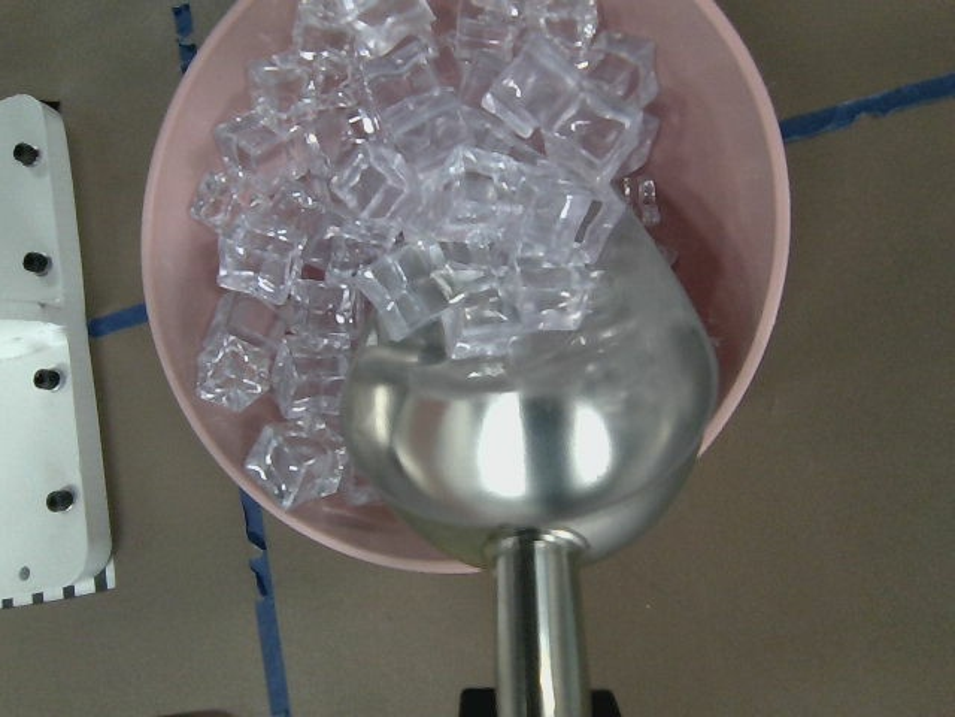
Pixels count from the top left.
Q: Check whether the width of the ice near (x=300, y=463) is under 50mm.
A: Yes
